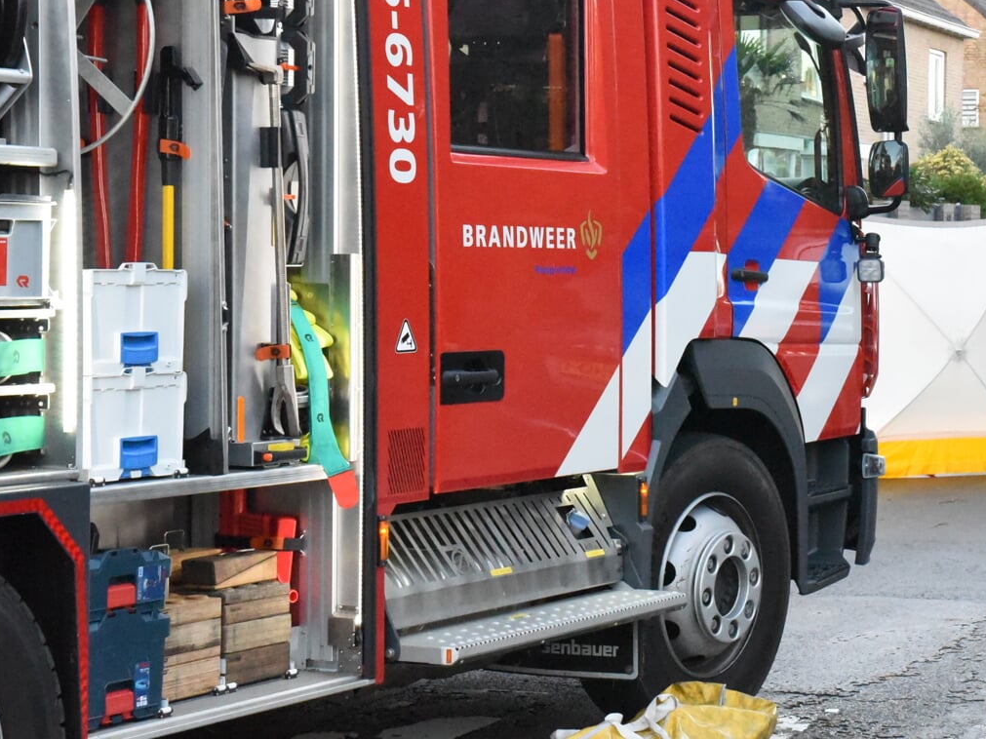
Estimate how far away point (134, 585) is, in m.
4.21
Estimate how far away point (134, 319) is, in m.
4.22
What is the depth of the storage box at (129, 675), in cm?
419.1
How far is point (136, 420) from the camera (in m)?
4.21
